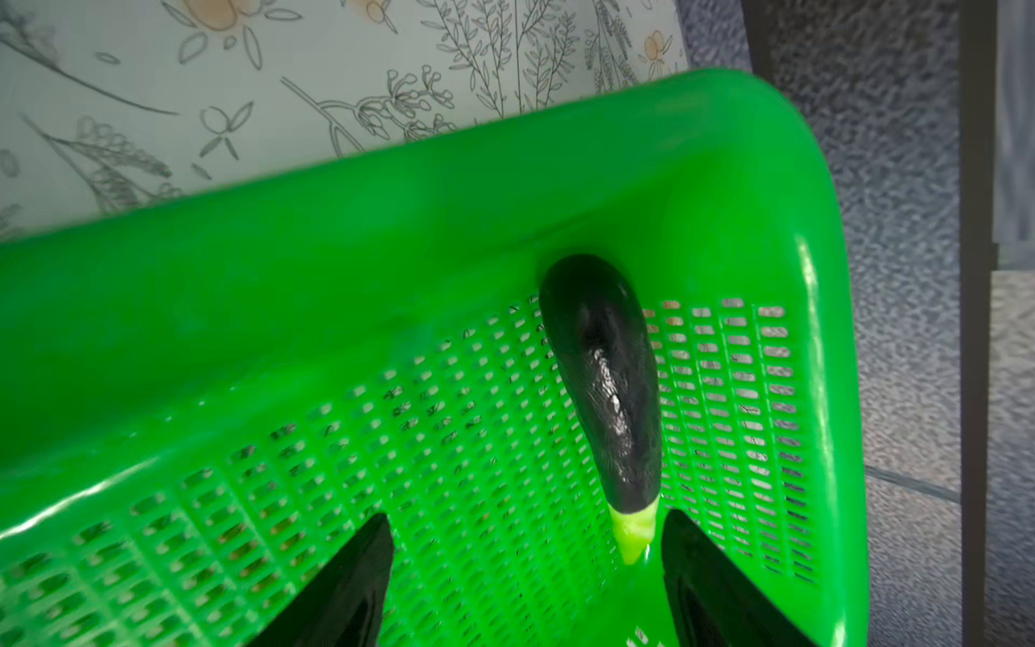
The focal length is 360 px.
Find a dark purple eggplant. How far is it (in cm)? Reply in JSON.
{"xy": [604, 381], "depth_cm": 13.9}
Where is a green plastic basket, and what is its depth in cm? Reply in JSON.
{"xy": [813, 279], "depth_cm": 10.8}
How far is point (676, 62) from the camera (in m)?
0.212
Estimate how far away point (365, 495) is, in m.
0.136
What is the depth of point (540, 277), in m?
0.157
